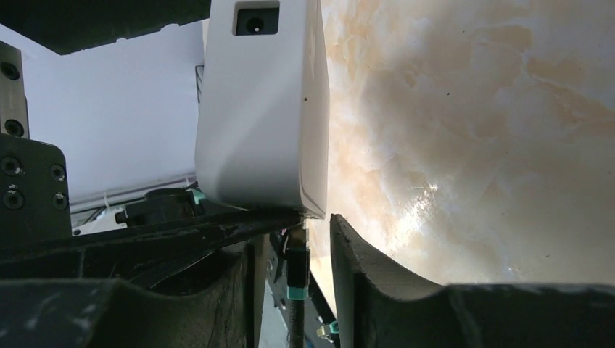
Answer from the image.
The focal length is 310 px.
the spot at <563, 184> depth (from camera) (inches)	3.8
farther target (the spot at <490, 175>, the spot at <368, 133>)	spot at <368, 133>
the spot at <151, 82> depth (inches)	22.1
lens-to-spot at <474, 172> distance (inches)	4.8
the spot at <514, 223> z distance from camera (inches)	4.4
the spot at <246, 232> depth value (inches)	3.0
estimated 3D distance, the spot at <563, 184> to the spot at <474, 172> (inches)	1.2
